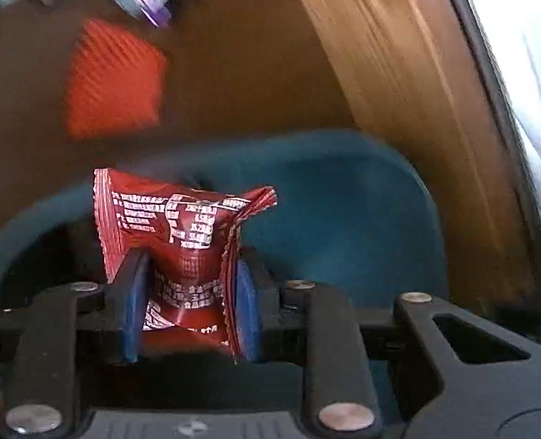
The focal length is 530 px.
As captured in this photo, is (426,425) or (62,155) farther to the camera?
(62,155)

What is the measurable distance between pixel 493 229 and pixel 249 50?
28.4 cm

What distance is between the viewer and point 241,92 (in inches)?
19.73

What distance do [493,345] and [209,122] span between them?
0.434 meters

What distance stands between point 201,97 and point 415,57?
0.225 metres

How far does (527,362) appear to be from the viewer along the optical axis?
0.073 m

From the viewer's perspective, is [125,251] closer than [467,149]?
Yes

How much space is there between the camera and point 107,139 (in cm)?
45.0

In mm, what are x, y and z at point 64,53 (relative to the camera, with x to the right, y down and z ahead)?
(-176, -140, 416)

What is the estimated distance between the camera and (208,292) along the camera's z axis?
5.06 inches

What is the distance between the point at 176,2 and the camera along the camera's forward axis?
0.459 metres

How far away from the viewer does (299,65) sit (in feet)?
1.715

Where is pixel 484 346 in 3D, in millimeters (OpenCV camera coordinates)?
(37, 23, 85)

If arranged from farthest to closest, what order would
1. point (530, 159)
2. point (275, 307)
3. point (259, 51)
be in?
point (259, 51)
point (530, 159)
point (275, 307)

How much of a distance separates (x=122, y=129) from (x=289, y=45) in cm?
18.8

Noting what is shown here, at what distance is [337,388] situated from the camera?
70 millimetres

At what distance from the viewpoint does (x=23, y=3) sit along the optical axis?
1.280 feet
